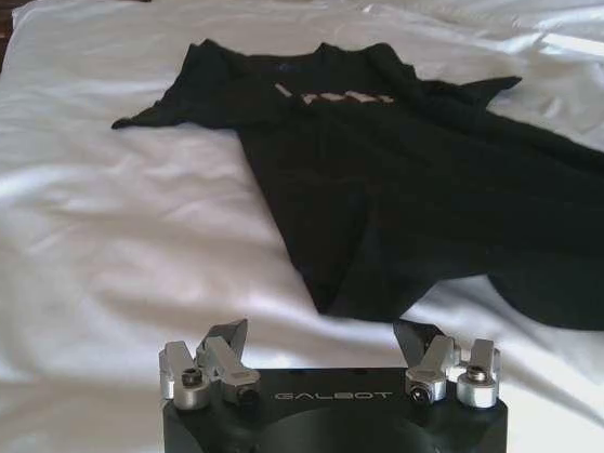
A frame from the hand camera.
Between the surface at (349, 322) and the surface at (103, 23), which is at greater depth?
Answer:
surface at (103, 23)
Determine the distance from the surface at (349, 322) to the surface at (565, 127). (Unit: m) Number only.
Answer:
0.437
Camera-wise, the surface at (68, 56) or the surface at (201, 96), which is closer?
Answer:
surface at (201, 96)
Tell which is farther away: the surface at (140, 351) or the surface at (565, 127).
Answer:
surface at (565, 127)
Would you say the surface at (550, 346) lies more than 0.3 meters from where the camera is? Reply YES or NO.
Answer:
NO
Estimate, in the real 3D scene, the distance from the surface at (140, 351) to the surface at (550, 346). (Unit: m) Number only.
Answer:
0.231
